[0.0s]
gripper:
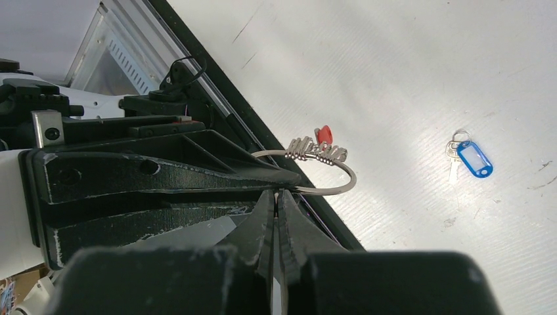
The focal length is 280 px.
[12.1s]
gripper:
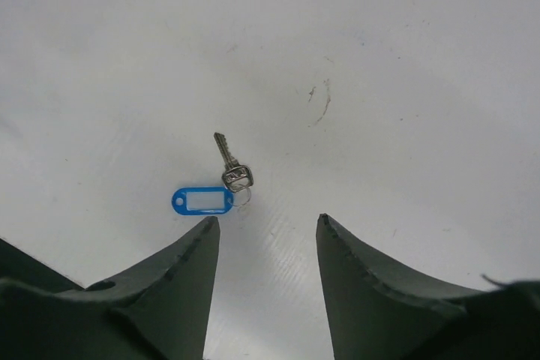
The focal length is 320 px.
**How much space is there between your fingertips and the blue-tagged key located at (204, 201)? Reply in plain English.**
Straight-line range from the fingertips to the blue-tagged key located at (204, 201): 123 millimeters.

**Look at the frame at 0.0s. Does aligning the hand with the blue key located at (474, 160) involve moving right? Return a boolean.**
True

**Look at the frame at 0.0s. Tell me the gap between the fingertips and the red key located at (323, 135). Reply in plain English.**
The gap from the gripper tips to the red key located at (323, 135) is around 261 millimeters.

